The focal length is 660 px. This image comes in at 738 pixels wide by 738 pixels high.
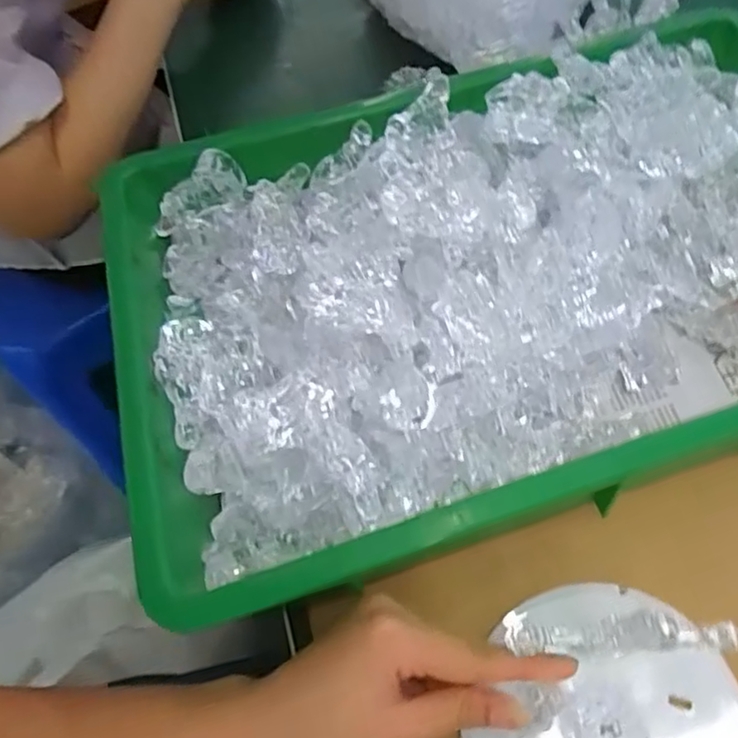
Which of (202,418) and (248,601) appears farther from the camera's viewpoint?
(202,418)

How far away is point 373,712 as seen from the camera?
0.264m

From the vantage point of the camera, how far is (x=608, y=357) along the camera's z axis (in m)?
0.364

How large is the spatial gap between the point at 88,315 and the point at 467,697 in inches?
28.79

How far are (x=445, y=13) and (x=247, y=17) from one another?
21.0cm

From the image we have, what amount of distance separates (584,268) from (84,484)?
43.62 inches

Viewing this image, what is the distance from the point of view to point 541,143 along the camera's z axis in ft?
1.188

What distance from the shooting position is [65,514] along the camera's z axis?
122.3 cm

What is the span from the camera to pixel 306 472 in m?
0.340

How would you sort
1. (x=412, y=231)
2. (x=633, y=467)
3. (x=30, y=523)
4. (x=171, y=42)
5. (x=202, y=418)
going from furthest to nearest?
(x=30, y=523) > (x=171, y=42) > (x=412, y=231) > (x=202, y=418) > (x=633, y=467)

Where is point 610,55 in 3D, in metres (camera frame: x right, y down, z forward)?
(0.144, -0.186, 0.373)

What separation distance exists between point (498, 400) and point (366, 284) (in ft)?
0.318

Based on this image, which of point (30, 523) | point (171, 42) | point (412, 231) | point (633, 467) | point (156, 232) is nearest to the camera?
point (633, 467)

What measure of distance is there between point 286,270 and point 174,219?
3.29 inches

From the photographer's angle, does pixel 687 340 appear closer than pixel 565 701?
No

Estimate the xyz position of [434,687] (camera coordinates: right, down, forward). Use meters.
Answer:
(0.029, 0.134, 0.275)

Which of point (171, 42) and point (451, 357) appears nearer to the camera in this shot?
point (451, 357)

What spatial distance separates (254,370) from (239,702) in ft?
0.504

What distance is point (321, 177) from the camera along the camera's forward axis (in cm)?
41.3

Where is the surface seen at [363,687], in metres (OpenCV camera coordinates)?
(-0.001, 0.126, 0.262)

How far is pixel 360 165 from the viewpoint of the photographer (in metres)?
0.395

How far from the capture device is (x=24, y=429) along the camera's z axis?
4.028ft

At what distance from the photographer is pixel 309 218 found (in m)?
0.391
